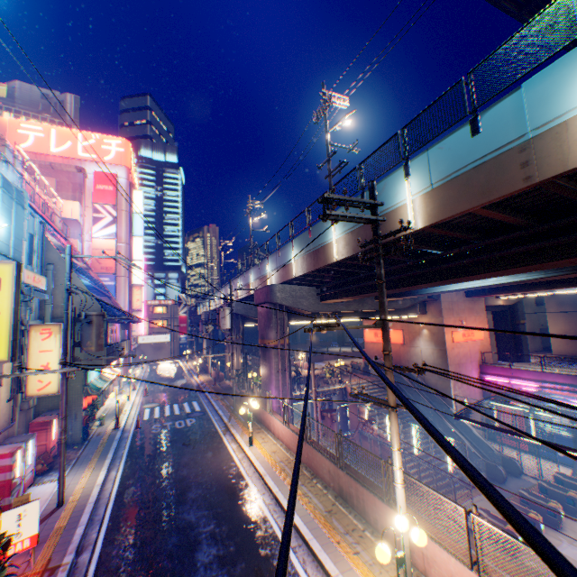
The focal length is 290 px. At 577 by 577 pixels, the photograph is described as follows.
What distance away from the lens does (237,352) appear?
3444 cm

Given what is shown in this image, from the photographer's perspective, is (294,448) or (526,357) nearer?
(294,448)

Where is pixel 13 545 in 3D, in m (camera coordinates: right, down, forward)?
(-7.45, 6.96, 7.80)

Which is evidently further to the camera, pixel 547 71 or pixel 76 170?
pixel 76 170

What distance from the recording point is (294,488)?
1.39 metres

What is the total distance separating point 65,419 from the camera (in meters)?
11.2

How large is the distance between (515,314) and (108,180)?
5347 cm

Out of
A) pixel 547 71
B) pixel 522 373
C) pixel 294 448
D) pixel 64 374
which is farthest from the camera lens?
pixel 522 373

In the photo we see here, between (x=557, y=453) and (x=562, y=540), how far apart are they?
10162 mm

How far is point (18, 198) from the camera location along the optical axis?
12.3m

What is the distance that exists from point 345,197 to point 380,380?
2622 centimetres

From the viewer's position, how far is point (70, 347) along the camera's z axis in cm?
1141

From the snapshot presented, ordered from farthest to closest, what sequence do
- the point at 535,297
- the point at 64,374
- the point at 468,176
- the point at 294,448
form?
the point at 535,297 → the point at 294,448 → the point at 64,374 → the point at 468,176

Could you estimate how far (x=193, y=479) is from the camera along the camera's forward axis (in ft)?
41.2

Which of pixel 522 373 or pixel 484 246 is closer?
pixel 484 246

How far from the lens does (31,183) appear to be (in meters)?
24.9

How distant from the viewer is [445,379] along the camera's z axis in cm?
2745

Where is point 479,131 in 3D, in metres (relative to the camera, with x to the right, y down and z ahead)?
(5.32, -4.39, 8.05)

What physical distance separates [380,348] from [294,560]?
1172 inches

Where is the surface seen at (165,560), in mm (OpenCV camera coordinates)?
(-3516, 7766, 8242)

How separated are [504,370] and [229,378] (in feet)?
92.3

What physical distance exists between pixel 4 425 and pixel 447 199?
19208 millimetres

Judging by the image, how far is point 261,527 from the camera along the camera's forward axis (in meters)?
9.34
